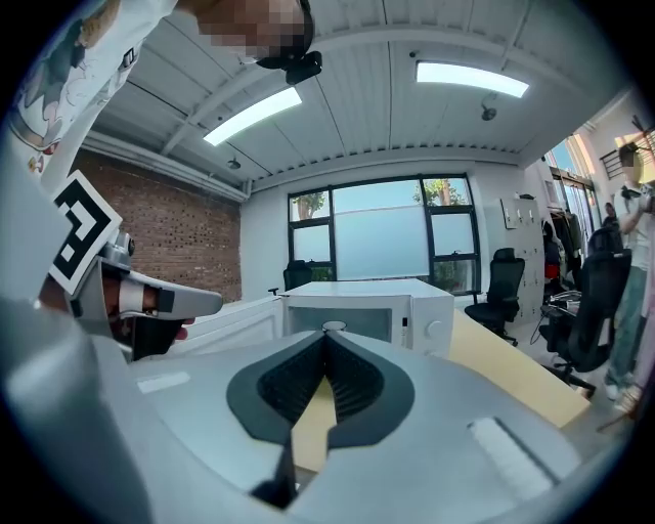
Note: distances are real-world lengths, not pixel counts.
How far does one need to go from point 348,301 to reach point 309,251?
8.192 feet

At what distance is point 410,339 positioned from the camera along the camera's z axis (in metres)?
0.314

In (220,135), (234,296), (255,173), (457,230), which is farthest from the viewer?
(234,296)

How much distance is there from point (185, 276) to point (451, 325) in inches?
119.23

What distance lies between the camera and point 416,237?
225.5 centimetres

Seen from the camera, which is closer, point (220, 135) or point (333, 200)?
point (220, 135)

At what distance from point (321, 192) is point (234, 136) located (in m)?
1.677

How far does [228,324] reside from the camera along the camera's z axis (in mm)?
245

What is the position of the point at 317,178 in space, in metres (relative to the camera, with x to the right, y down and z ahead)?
(-0.187, -1.420, 2.538)

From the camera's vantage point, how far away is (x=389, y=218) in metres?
2.380

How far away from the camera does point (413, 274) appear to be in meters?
2.267

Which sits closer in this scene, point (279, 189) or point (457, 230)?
point (457, 230)

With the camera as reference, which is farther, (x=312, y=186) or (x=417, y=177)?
(x=312, y=186)

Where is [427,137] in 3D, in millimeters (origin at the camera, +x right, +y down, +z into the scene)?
(1412, -1738, 1643)

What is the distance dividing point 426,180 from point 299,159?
7.012 ft

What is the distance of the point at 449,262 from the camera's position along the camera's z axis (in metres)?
2.079

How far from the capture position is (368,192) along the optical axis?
247.8 cm

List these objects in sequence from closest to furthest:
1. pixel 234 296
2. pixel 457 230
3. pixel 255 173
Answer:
pixel 457 230 < pixel 255 173 < pixel 234 296

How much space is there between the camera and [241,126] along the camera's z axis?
3.688 ft

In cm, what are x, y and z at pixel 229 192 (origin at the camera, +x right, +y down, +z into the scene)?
(-178.3, -119.8, 239.5)

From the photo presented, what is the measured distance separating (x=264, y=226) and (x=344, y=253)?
1.623m

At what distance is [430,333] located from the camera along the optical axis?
0.949 feet

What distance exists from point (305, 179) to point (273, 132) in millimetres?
1053
